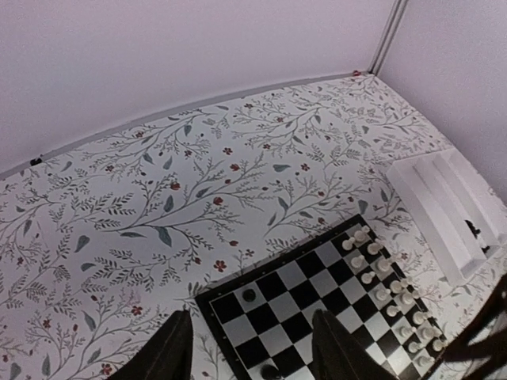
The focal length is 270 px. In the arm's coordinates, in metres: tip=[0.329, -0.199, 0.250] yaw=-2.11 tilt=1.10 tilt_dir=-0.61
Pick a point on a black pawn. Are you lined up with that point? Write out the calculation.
Black pawn: pixel (249, 294)
Spot straight below the gripper: (225, 349)
Offset right in the image ≈ 0.027 m
Offset up in the image ≈ 0.070 m
Image right, in the arm's axes = (cos(yaw), sin(yaw)) = (cos(-2.11), sin(-2.11)) = (-0.513, -0.858)
Image up, in the arm's axes = (-sin(yaw), cos(yaw)) = (0.858, -0.513)
Move = offset right × image right + offset up × image up = 0.027 × (-0.513, -0.858) + 0.070 × (0.858, -0.513) = (0.046, -0.059) m
New position = tip + move = (0.329, -0.199) + (0.046, -0.059) = (0.375, -0.258) m
Distance to move = √(0.046² + (-0.059)²) = 0.075 m
Lined up (within 0.02 m)? 0.075 ≥ 0.02, so no
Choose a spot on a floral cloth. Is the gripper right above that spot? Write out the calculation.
Floral cloth: pixel (119, 227)
Spot straight below the gripper: (225, 349)
Offset right in the image ≈ -0.165 m
Offset up in the image ≈ 0.157 m
Image right, in the arm's axes = (cos(yaw), sin(yaw)) = (cos(-2.11), sin(-2.11)) = (-0.513, -0.858)
Image up, in the arm's axes = (-sin(yaw), cos(yaw)) = (0.858, -0.513)
Move = offset right × image right + offset up × image up = -0.165 × (-0.513, -0.858) + 0.157 × (0.858, -0.513) = (0.219, 0.061) m
New position = tip + move = (0.329, -0.199) + (0.219, 0.061) = (0.548, -0.138) m
Distance to move = √(0.219² + 0.061²) = 0.227 m
Lined up (within 0.02 m)? 0.227 ≥ 0.02, so no
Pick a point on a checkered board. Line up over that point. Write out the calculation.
Checkered board: pixel (266, 330)
Spot straight below the gripper: (225, 349)
Offset right in the image ≈ 0.048 m
Offset up in the image ≈ 0.024 m
Image right, in the arm's axes = (cos(yaw), sin(yaw)) = (cos(-2.11), sin(-2.11)) = (-0.513, -0.858)
Image up, in the arm's axes = (-sin(yaw), cos(yaw)) = (0.858, -0.513)
Move = offset right × image right + offset up × image up = 0.048 × (-0.513, -0.858) + 0.024 × (0.858, -0.513) = (-0.004, -0.053) m
New position = tip + move = (0.329, -0.199) + (-0.004, -0.053) = (0.325, -0.252) m
Distance to move = √((-0.004)² + (-0.053)²) = 0.053 m
Lined up already (within 0.02 m)? 0.053 ≥ 0.02, so no
